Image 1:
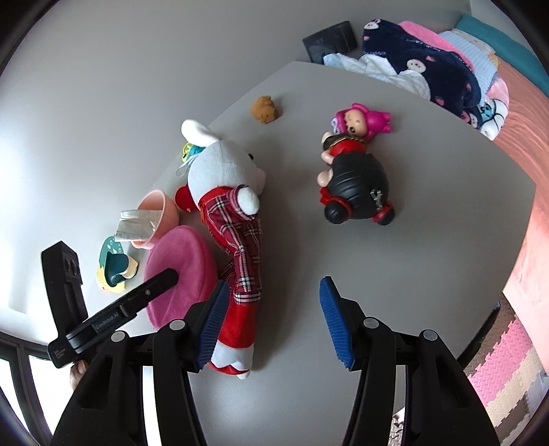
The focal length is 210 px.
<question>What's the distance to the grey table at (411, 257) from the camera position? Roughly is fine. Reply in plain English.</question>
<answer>The distance from the camera to the grey table at (411, 257) is 155 mm.</answer>
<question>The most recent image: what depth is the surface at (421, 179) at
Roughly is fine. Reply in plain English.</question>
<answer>From the lens, the surface at (421, 179) is about 171 mm away.</answer>
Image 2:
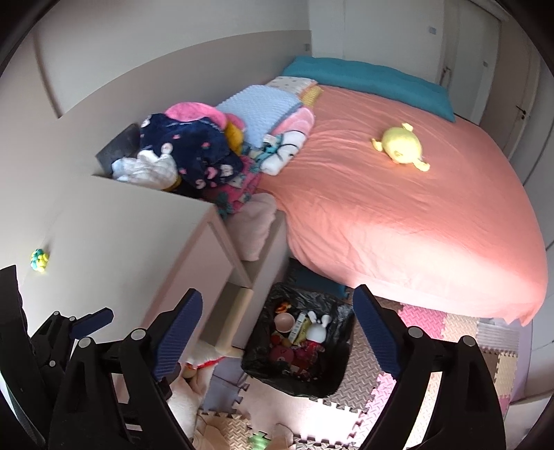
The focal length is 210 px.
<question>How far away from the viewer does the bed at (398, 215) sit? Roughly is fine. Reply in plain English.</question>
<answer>Seen from the camera, the bed at (398, 215) lies at a depth of 606 mm.</answer>
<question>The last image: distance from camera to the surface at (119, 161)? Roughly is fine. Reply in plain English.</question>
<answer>The surface at (119, 161) lies at roughly 499 mm from the camera.</answer>
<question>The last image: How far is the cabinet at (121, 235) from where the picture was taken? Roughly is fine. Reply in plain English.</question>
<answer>The camera sees the cabinet at (121, 235) at a depth of 285 mm.</answer>
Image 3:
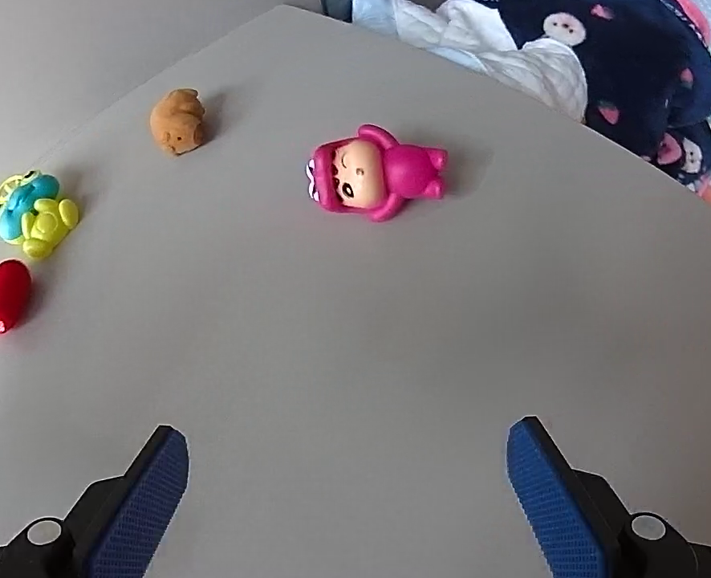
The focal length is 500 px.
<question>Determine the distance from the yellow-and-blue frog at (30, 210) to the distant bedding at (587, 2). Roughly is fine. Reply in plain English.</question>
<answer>The actual distance between the yellow-and-blue frog at (30, 210) and the distant bedding at (587, 2) is close to 496 mm.</answer>
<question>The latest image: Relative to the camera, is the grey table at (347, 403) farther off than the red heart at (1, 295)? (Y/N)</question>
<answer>N</answer>
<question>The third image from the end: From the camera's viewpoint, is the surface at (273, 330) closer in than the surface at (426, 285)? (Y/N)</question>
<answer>N</answer>
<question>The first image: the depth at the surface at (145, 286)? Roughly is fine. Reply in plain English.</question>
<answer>The surface at (145, 286) appears at a camera distance of 165 mm.</answer>
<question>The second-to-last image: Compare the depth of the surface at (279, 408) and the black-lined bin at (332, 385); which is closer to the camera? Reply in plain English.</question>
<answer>Measured from the camera, the closer of the surface at (279, 408) and the black-lined bin at (332, 385) is the black-lined bin at (332, 385).</answer>
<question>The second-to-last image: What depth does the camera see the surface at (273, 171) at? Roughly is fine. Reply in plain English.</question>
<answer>The distance from the camera to the surface at (273, 171) is 701 mm.</answer>
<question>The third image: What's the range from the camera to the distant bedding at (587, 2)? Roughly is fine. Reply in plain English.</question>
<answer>The image puts the distant bedding at (587, 2) at a depth of 370 mm.</answer>
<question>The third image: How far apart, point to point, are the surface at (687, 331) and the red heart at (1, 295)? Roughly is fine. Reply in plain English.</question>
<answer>The vector from the surface at (687, 331) to the red heart at (1, 295) has a length of 363 mm.</answer>
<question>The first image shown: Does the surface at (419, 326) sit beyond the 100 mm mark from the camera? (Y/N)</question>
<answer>Y</answer>
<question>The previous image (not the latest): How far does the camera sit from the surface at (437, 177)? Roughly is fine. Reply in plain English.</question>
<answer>Looking through the camera, the surface at (437, 177) is about 693 mm away.</answer>
